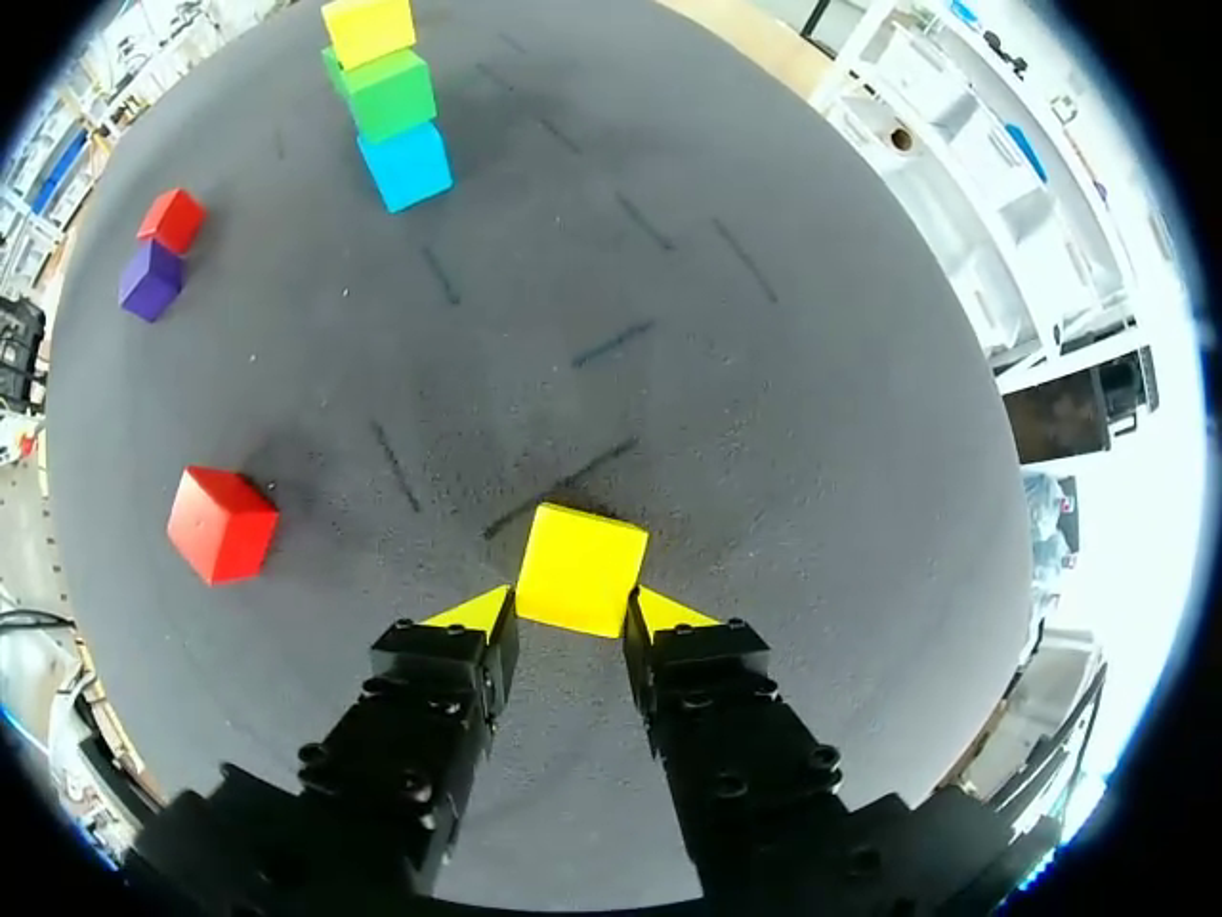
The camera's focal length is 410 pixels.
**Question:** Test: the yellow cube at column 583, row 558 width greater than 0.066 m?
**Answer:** Nope

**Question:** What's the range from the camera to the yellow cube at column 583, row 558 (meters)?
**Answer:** 0.097 m

